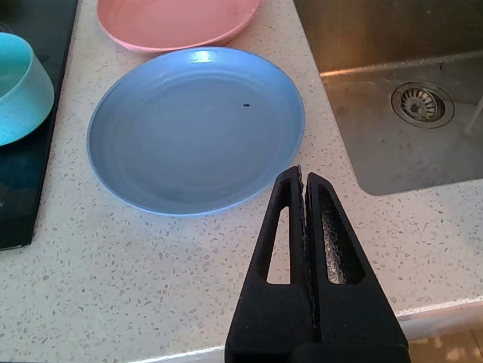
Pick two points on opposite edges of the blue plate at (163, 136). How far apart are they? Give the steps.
Physical span ~ 19.9 cm
Edges: (87, 149), (304, 113)
Span in the image = sqrt((304 - 87)**2 + (149 - 113)**2) = 220 px
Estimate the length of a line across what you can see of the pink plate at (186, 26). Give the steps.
Physical span ~ 16.5 cm
Edges: (102, 26), (245, 26)
Span in the image = 245 - 102 = 143 px
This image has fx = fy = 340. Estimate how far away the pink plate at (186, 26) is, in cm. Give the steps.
Depth = focal length * physical span / span in the image = 340 * 16.5 / 143 = 39.2 cm
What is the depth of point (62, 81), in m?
0.387
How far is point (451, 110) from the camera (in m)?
0.646
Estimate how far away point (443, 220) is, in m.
0.294
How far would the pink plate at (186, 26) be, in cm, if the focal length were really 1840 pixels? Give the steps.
Depth = focal length * physical span / span in the image = 1840 * 16.5 / 143 = 212.3 cm
